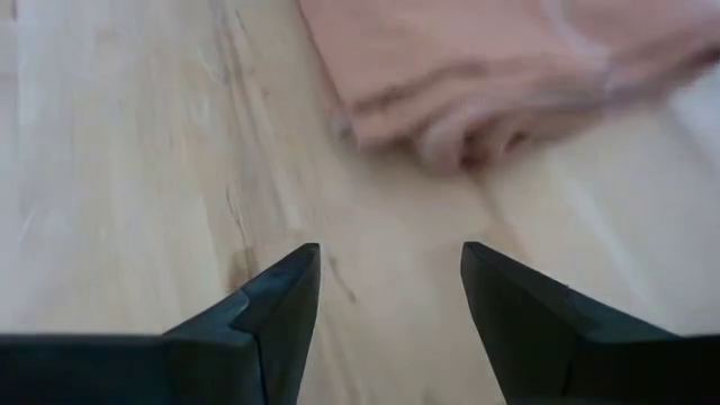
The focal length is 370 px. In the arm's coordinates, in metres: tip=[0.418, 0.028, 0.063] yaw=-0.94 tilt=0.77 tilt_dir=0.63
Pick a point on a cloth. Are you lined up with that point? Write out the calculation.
Cloth: at (474, 78)
Where the gripper would land if lowered straight down: (383, 299)
Error right in the image ≈ 0.045 m
Error up in the image ≈ 0.104 m
Image right, in the arm's axes = (cos(yaw), sin(yaw)) = (cos(-0.94), sin(-0.94)) = (0.590, -0.808)
Image up, in the arm's axes = (-sin(yaw), cos(yaw)) = (0.808, 0.590)
Move = error right × image right + error up × image up = 0.045 × (0.590, -0.808) + 0.104 × (0.808, 0.590) = (0.111, 0.025) m
Target = tip + move = (0.418, 0.028) + (0.111, 0.025) = (0.529, 0.053) m
Length of the move = √(0.111² + 0.025²) = 0.114 m
Lined up (within 0.02 m)? 0.114 ≥ 0.02, so no
